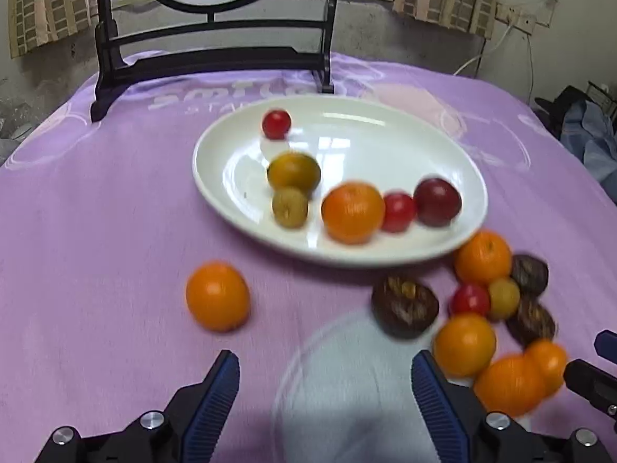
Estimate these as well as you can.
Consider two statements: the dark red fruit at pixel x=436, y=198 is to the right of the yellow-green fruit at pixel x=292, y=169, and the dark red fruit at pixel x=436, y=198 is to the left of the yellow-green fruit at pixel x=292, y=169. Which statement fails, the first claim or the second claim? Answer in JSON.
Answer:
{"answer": "the second claim"}
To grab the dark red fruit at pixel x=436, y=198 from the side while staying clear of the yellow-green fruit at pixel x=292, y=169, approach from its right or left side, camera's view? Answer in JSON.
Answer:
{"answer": "right"}
